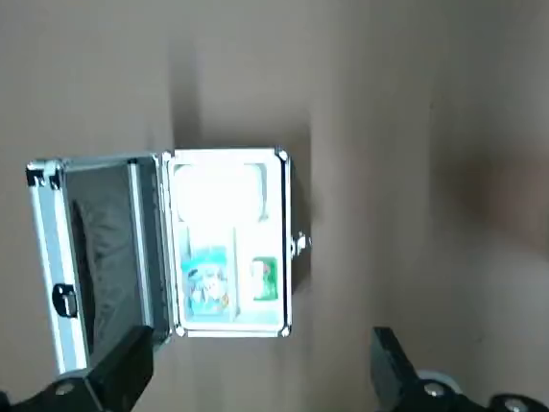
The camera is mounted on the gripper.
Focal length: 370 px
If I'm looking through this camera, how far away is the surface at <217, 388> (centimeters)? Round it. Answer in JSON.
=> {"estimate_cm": 66}
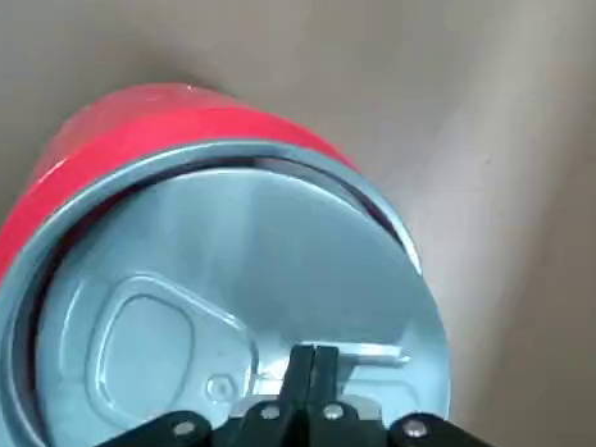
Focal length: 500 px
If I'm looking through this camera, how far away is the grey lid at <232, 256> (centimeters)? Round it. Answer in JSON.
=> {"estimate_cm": 16}
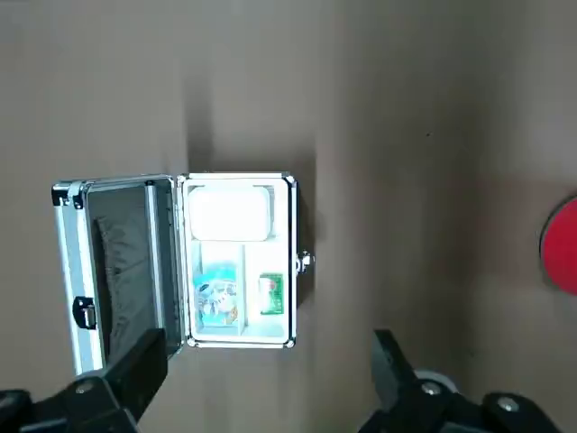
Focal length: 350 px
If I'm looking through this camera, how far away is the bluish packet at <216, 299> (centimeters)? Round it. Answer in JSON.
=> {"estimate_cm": 53}
